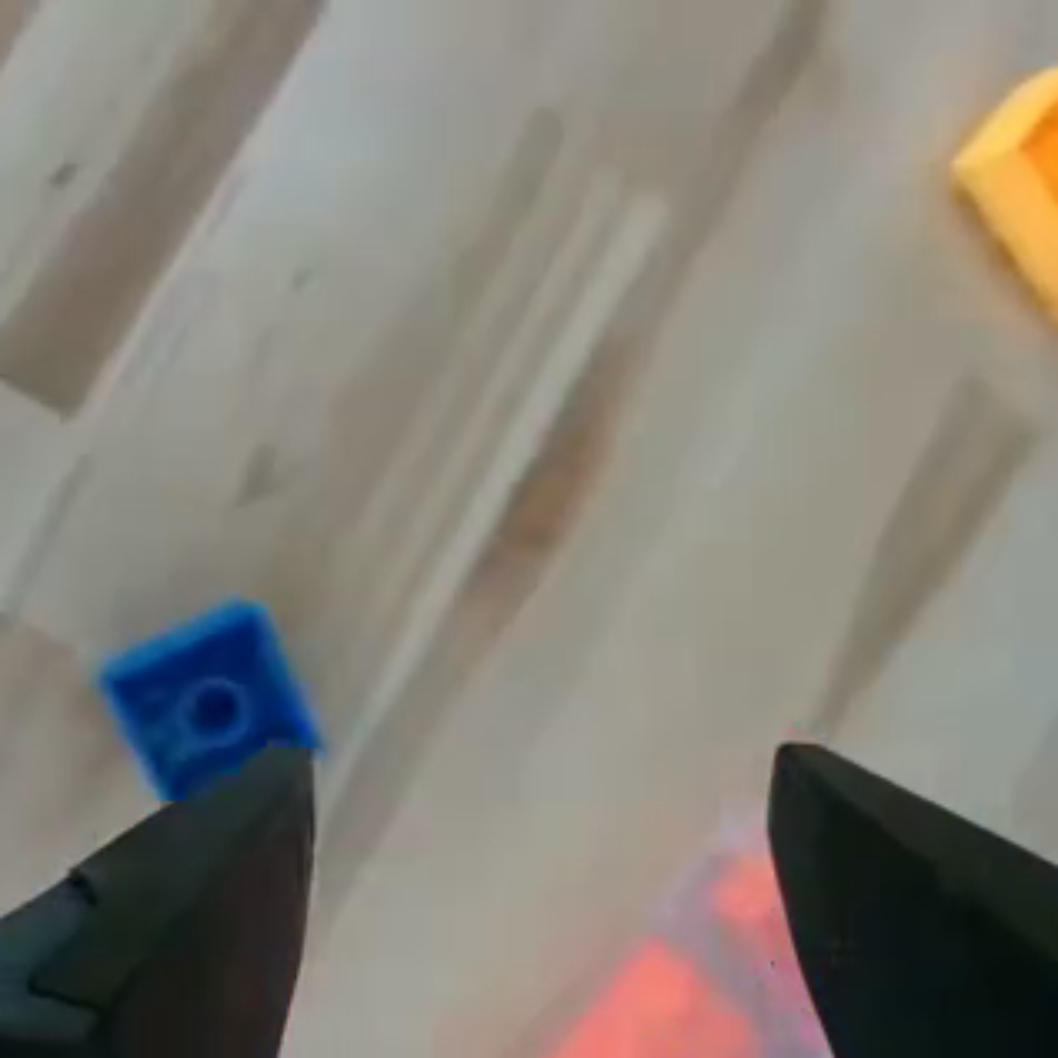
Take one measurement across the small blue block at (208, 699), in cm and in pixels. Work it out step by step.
Physical span ≈ 3.3 cm
Opposite edges: (129, 735), (288, 665)
Span in the image = √((288 − 129)² + (735 − 665)²) = 174 px
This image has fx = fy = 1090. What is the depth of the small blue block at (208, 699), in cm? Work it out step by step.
Distance = focal length × physical span / span in the image = 1090 × 3.3 / 174 = 20.7 cm
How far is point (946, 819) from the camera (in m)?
0.09
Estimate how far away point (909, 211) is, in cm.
27.3
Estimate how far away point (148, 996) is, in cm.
6.4
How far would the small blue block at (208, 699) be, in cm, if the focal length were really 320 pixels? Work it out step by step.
Distance = focal length × physical span / span in the image = 320 × 3.3 / 174 = 6.1 cm
